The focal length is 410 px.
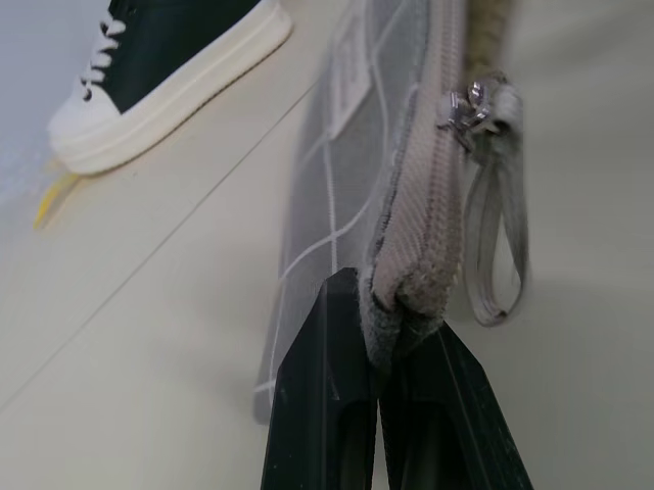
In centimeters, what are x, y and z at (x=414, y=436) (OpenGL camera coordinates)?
(1.3, -2.9, -6.2)

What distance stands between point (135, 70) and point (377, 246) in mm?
373

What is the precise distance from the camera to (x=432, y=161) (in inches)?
2.57

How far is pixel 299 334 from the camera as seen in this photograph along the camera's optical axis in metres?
0.07

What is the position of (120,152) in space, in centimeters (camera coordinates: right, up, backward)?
(-19.5, 8.8, -37.5)

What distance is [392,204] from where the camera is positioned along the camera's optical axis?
65 mm

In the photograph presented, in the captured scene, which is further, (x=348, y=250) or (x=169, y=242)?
(x=169, y=242)

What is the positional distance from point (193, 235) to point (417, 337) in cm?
20.9

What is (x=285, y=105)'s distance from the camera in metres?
0.30

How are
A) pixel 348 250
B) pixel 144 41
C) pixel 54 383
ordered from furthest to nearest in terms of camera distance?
pixel 144 41 → pixel 54 383 → pixel 348 250

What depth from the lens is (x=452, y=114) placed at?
0.07 metres

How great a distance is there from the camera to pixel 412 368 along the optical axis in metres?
0.06

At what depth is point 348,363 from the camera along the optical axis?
0.203 feet

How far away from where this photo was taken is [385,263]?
0.202 ft

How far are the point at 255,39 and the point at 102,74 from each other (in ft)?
0.46

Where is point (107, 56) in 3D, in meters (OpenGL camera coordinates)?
(-0.193, 0.167, -0.349)

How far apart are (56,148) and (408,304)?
0.43 m

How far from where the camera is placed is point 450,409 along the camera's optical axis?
59mm

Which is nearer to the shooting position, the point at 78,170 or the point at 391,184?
the point at 391,184

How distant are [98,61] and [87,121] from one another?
54mm

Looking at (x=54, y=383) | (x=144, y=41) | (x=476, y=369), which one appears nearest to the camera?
(x=476, y=369)

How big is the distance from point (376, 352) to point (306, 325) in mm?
13

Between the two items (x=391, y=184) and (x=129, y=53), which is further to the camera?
(x=129, y=53)
